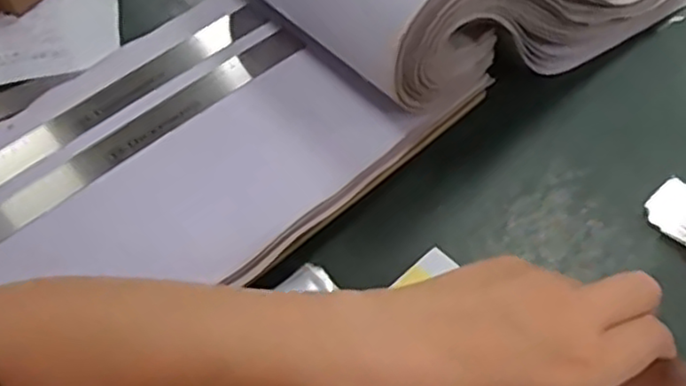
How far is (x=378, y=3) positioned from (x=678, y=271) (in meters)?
0.327

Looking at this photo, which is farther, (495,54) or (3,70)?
(3,70)

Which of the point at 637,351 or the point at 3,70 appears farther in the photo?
the point at 3,70

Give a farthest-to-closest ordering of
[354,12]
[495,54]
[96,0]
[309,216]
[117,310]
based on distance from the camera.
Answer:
[96,0]
[354,12]
[495,54]
[309,216]
[117,310]

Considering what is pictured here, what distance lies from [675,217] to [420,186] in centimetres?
18.7

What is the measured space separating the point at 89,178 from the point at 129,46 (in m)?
0.140

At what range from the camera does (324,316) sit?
10.82 inches

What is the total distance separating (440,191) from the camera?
51.3 cm

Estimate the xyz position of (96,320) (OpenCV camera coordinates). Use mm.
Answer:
(-111, 57, 305)

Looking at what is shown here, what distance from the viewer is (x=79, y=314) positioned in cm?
30.9

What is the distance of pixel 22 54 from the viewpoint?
2.156 ft

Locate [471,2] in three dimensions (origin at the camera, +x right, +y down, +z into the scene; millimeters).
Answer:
(85, -126, 453)

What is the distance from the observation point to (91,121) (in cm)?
55.6

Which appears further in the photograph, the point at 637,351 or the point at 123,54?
the point at 123,54

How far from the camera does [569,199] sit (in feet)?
1.618

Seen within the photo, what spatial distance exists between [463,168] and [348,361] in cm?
28.9

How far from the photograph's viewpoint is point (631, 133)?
1.701 ft

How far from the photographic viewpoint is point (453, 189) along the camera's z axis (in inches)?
20.16

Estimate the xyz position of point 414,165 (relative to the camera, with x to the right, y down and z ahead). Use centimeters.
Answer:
(5.7, -2.2, 54.2)

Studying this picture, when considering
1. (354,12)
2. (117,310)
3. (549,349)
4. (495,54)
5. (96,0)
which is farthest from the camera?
(96,0)

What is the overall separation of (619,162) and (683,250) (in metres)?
0.079

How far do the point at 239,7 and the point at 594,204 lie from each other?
1.151 ft

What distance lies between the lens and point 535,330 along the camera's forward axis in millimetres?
258
